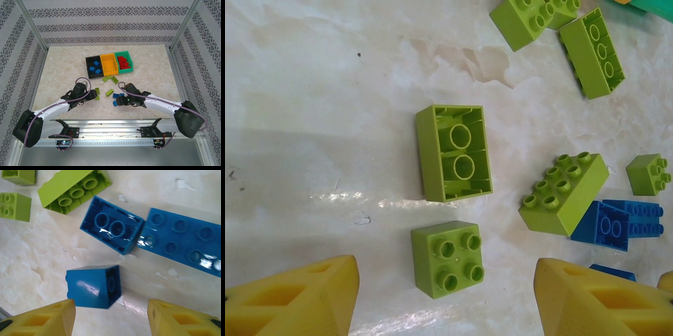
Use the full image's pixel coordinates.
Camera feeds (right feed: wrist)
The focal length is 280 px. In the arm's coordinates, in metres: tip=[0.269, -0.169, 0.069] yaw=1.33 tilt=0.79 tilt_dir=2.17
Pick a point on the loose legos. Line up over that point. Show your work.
Loose legos: pixel (448, 258)
Spot straight below the gripper: (385, 246)
Offset right in the image ≈ 0.023 m
Offset up in the image ≈ -0.004 m
Image right, in the arm's axes = (cos(yaw), sin(yaw)) = (cos(1.33), sin(1.33)) = (0.238, 0.971)
Image up, in the arm's axes = (-sin(yaw), cos(yaw)) = (-0.971, 0.238)
Move = offset right × image right + offset up × image up = 0.023 × (0.238, 0.971) + (-0.004) × (-0.971, 0.238) = (0.009, 0.021) m
New position = tip + move = (0.269, -0.169) + (0.009, 0.021) = (0.278, -0.148) m
Distance to move = √(0.009² + 0.021²) = 0.023 m
Lined up to begin with (within 0.02 m)? 0.023 ≥ 0.02, so no
